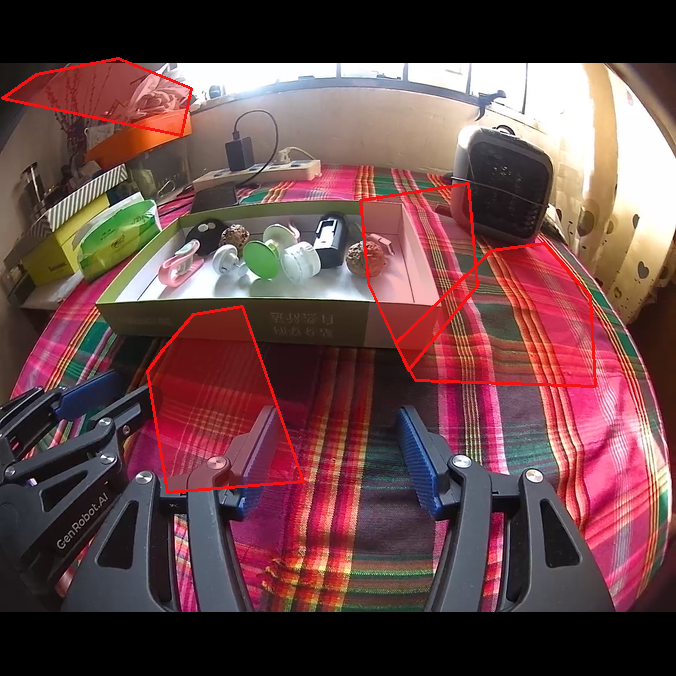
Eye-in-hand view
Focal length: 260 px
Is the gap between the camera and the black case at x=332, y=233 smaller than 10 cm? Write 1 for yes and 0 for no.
0

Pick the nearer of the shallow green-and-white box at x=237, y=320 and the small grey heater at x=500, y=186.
The shallow green-and-white box

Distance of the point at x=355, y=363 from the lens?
About 14.5 cm

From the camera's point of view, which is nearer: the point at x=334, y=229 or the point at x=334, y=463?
The point at x=334, y=463

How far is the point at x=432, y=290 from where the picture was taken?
About 13.1 cm

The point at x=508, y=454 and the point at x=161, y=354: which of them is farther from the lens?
The point at x=161, y=354

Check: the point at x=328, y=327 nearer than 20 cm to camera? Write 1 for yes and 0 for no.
1

